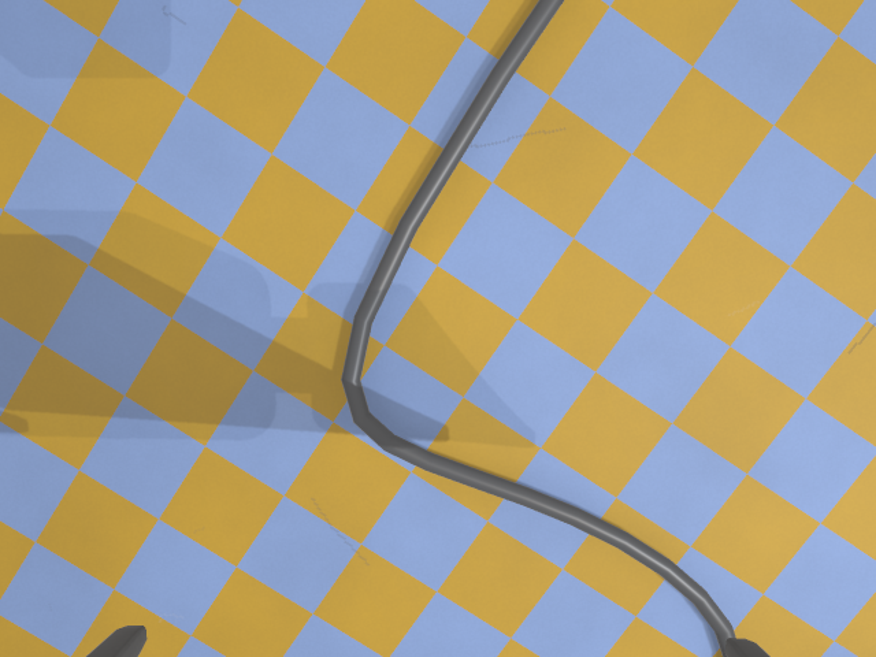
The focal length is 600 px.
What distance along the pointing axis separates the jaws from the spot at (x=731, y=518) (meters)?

0.068 m.

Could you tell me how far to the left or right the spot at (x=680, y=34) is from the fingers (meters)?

Right 0.065 m.

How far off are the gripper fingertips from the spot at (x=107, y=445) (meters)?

0.121 m.

